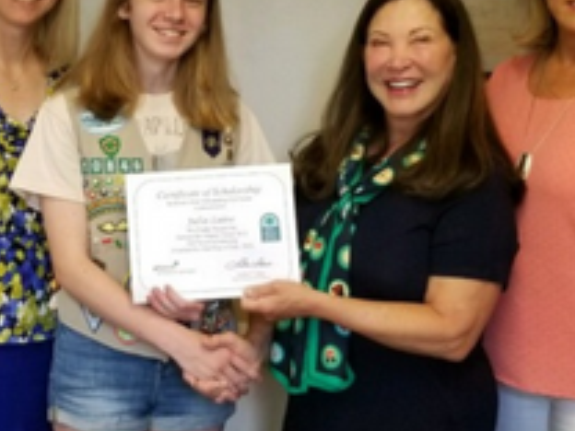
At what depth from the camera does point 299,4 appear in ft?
8.82

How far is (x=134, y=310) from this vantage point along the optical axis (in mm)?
1938

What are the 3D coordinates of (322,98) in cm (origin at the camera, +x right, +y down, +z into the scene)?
(7, -26, 273)

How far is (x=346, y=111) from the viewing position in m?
2.09

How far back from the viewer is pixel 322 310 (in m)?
1.89

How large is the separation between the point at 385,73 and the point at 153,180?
16.1 inches

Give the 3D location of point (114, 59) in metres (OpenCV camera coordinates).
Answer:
(-0.30, -0.27, 2.05)

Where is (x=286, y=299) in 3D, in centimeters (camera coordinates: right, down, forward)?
(0, 13, 191)

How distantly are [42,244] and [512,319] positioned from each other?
32.5 inches

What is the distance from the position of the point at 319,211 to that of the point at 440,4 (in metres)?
0.39

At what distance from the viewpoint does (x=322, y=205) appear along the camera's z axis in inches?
80.8

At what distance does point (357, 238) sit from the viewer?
194 centimetres

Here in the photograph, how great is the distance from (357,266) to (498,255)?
21 cm

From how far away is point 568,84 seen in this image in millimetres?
2165

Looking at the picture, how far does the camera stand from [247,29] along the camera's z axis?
8.73ft

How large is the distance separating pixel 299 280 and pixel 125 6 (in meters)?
0.56

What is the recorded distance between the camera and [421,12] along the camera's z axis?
1.95 meters

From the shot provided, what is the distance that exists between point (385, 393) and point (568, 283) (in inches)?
15.0
